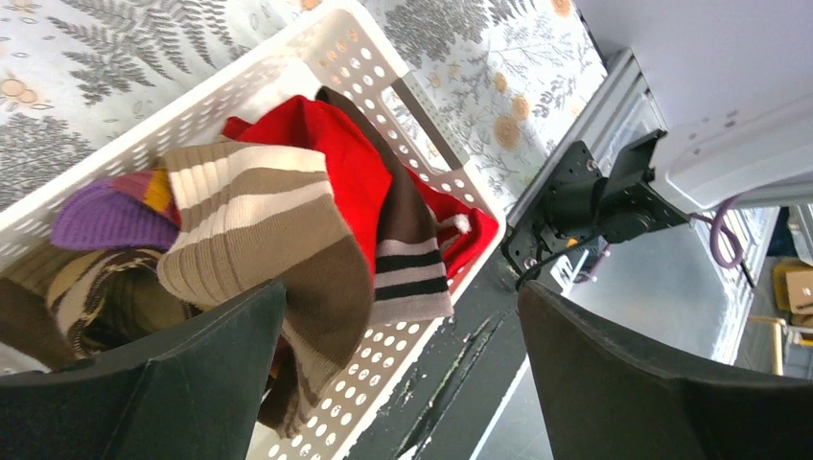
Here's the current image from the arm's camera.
How far are the pincers' tips from the red sock near (306, 124)? [metres] Number only.
0.136
Please say if the white basket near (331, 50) is on the left or right of the tool.
left
Tell me how far the end effector's fingertips are from the floral cloth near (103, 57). [metres] Number only.
0.259
What is the depth gap between the gripper fingertips and the white basket, along the approach direction only? [metres] Number only.
0.216
